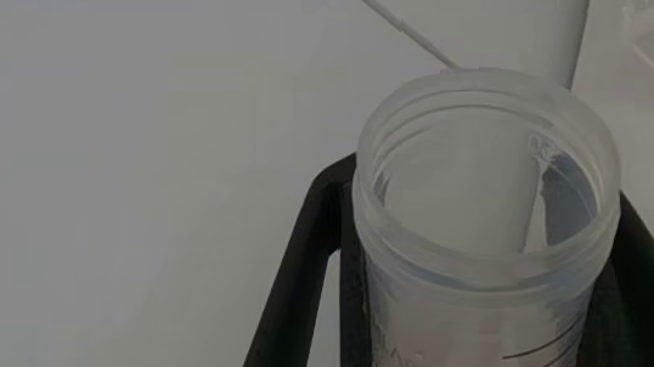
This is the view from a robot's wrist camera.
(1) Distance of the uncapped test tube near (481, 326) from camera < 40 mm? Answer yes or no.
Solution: No.
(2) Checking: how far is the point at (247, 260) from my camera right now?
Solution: ~336 mm.
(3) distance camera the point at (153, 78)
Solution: ~334 mm.
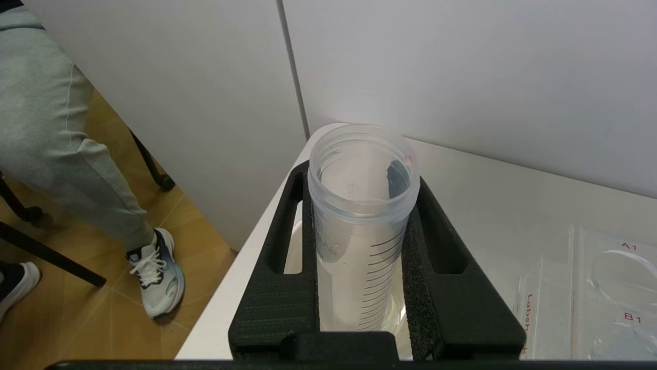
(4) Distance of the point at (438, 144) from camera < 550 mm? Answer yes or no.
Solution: Yes.
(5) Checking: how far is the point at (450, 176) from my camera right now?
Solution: ~296 mm.
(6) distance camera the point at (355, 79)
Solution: ~296 mm.
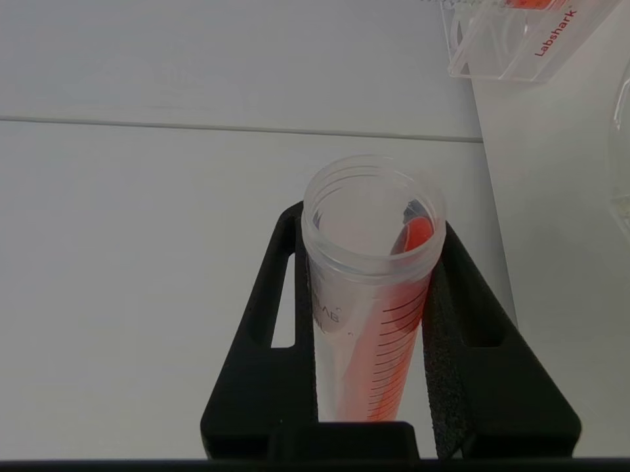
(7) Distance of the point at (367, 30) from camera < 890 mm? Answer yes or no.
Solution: Yes.
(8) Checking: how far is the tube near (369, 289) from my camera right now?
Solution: ~98 mm.
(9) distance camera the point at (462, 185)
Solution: ~389 mm.
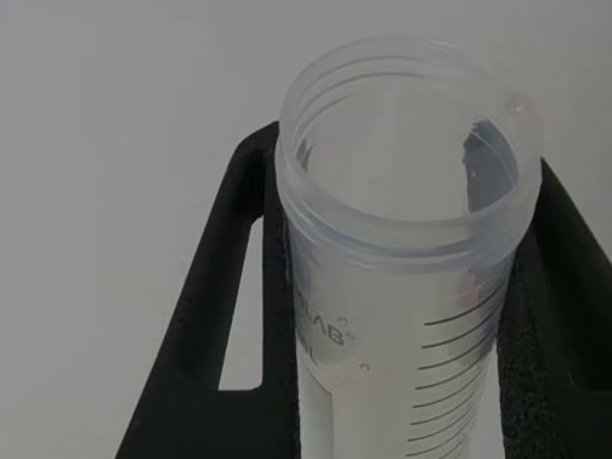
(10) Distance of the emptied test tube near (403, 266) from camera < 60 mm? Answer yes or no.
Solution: No.
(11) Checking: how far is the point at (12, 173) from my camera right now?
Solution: ~319 mm.
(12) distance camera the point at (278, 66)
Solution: ~329 mm.
